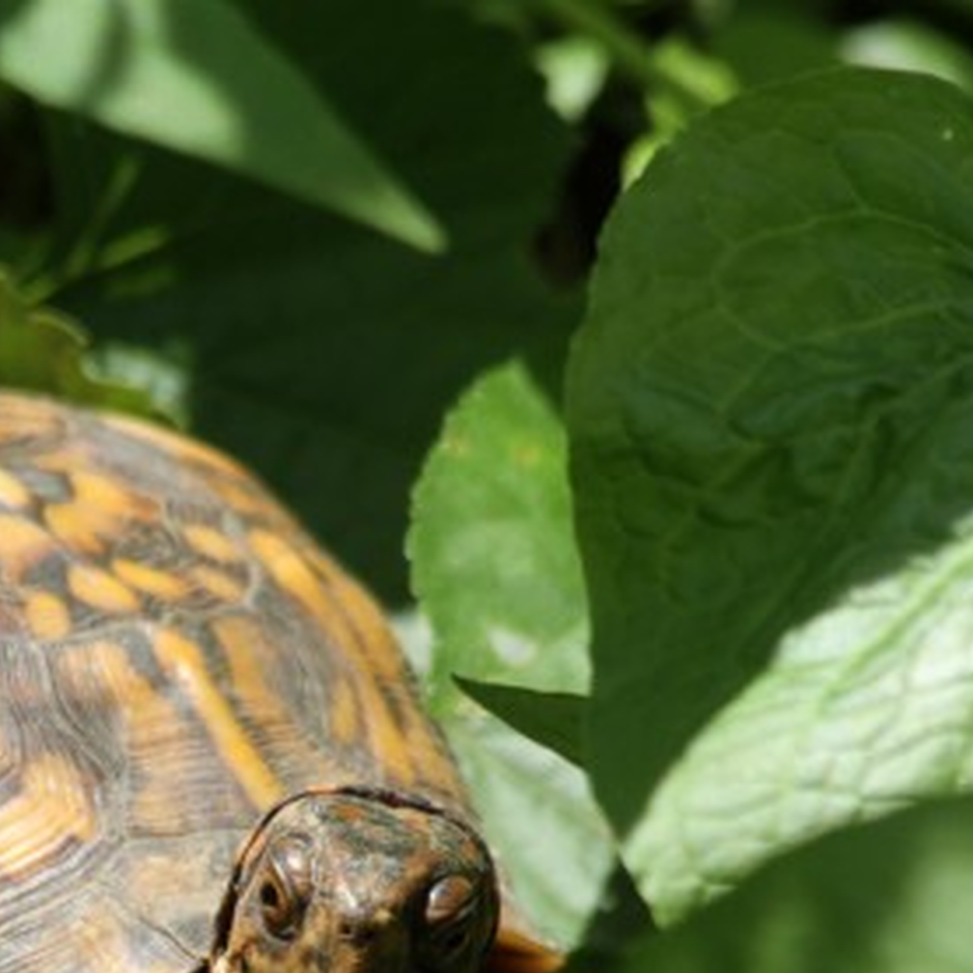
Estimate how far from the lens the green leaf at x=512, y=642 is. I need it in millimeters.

486

